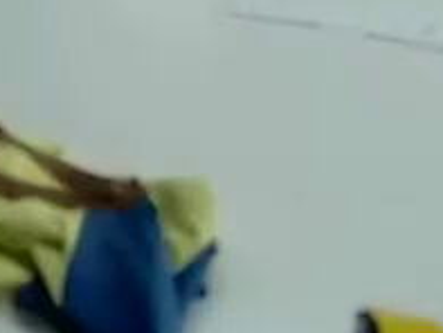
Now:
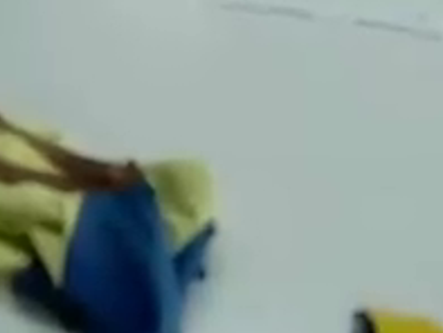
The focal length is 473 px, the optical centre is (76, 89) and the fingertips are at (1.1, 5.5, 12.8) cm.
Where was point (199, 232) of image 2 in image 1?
[200, 251]
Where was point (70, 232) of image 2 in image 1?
[71, 250]
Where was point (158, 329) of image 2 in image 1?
out of view
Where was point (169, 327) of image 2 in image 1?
out of view
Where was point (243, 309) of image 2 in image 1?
[245, 324]
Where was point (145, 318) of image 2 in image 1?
out of view
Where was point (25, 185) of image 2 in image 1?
[27, 201]
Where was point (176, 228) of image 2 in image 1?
[177, 247]
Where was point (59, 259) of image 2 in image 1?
[60, 277]
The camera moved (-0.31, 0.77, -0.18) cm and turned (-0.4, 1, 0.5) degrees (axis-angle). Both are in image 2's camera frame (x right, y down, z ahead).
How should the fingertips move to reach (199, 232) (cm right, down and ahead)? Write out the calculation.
Match in image 1: (200, 251)
Lens distortion: too large to triangulate
Estimated depth ≈ 25.8 cm
Right of the camera ≈ 7.1 cm
Down from the camera ≈ 8.2 cm
From the fingertips = (right, down, depth) - fingertips = (7.1, 8.2, 25.8) - (1.1, 5.5, 12.8) = (6.0, 2.7, 13.0) cm
Between the fingers? no
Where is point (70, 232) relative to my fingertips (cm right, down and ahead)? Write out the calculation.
Match in image 1: (71, 250)
Lens distortion: too large to triangulate
Estimated depth ≈ 24.6 cm
Right of the camera ≈ -0.3 cm
Down from the camera ≈ 7.7 cm
From the fingertips = (right, down, depth) - fingertips = (-0.3, 7.7, 24.6) - (1.1, 5.5, 12.8) = (-1.4, 2.2, 11.8) cm
Between the fingers? no
